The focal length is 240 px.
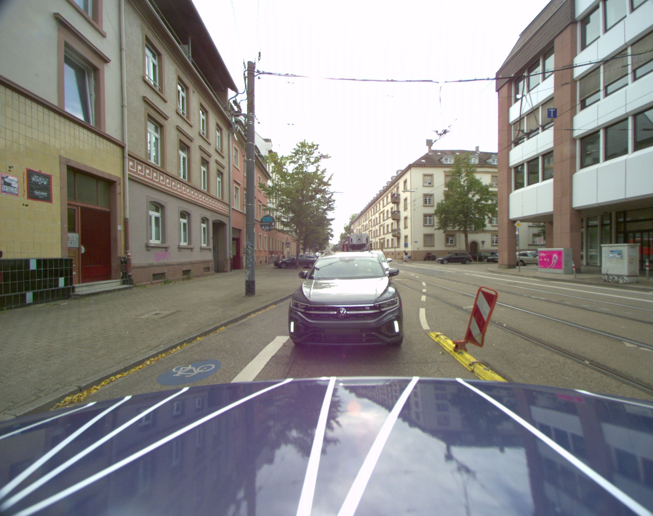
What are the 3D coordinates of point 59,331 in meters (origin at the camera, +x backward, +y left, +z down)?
(-4.97, 5.21, 1.43)

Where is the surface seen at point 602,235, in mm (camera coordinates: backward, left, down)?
(-16376, -19189, -1556)

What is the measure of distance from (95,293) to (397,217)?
4252 centimetres

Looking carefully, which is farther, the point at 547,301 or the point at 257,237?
the point at 257,237

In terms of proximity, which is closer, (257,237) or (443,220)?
(257,237)

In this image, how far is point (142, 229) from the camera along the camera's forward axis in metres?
9.86

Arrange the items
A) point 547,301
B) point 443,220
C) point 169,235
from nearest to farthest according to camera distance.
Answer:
point 547,301
point 169,235
point 443,220

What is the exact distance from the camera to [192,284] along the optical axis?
39.6 feet

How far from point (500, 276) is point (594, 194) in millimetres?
6236

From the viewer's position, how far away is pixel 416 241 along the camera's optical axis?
38246 mm

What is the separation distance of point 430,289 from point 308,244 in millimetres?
26431

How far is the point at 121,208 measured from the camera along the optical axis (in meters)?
8.84

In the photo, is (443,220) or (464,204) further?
(443,220)

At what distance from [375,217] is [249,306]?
6210cm

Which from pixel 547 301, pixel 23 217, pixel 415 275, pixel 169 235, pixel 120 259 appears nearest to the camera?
pixel 23 217

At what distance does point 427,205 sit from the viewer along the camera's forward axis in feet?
125

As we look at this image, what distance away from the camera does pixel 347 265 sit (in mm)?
4985

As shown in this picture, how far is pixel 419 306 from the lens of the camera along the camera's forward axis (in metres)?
7.07

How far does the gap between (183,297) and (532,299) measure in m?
11.7

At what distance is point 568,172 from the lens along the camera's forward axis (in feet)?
45.5

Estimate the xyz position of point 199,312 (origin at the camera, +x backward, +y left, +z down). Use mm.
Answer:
(-6788, 3433, 1470)

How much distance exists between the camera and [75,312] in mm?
6317

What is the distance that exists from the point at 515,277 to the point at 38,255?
20.7 meters
